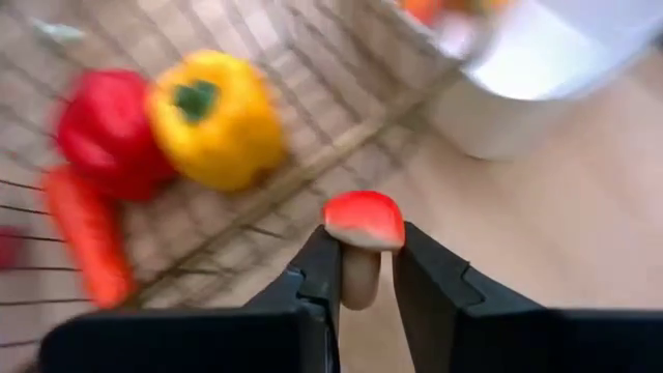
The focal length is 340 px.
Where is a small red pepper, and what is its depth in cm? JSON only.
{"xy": [105, 139], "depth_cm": 20.6}
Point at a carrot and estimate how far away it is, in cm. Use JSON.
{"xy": [81, 210], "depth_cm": 23.2}
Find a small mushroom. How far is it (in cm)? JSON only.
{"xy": [363, 216], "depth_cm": 8.8}
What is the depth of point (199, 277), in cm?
23.2
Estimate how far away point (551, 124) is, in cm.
20.4
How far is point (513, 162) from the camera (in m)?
0.220
